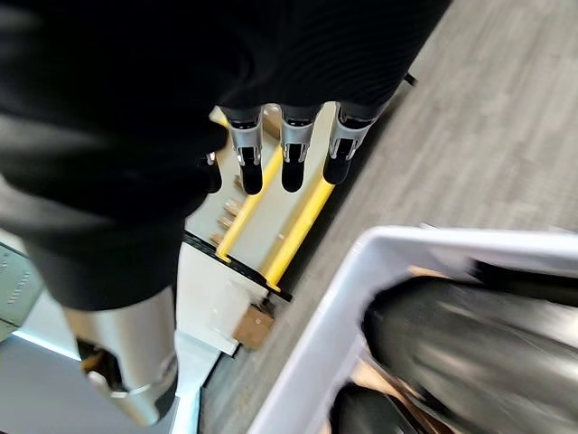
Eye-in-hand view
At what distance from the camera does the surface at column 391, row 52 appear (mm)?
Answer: 69 millimeters
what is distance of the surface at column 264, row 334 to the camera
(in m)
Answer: 1.599 meters
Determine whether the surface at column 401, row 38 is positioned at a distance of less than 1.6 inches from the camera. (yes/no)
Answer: no
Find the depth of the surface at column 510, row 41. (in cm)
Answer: 113.8 centimeters
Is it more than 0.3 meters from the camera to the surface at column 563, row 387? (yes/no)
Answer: no
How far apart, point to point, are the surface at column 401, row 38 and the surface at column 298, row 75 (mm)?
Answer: 25 millimeters
